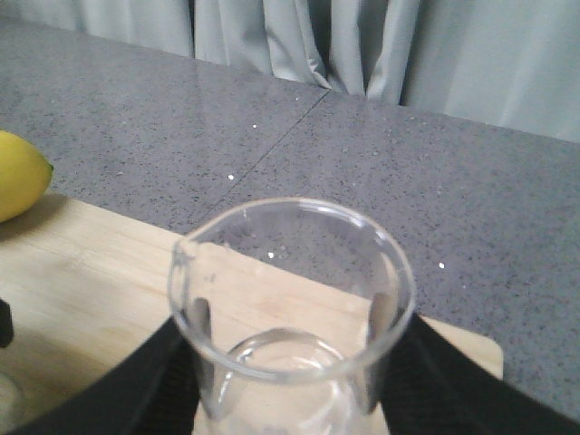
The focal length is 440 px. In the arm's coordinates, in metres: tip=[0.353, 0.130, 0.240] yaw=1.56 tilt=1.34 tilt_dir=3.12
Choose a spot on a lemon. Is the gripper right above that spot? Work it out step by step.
Lemon: at (24, 169)
Going straight down, the gripper lands at: (295, 348)
Gap right in the image ≈ -0.162 m
Gap up in the image ≈ 0.166 m
Image right, in the arm's axes = (cos(yaw), sin(yaw)) = (cos(1.56), sin(1.56)) = (0.011, 1.000)
Image up, in the arm's axes = (-sin(yaw), cos(yaw)) = (-1.000, 0.011)
Move = gap right × image right + gap up × image up = -0.162 × (0.011, 1.000) + 0.166 × (-1.000, 0.011) = (-0.168, -0.160) m
Target = tip + move = (0.353, 0.130) + (-0.168, -0.160) = (0.185, -0.030) m
Length of the move = √((-0.168)² + (-0.160)²) = 0.232 m
Lined up (within 0.02 m)? 0.232 ≥ 0.02, so no
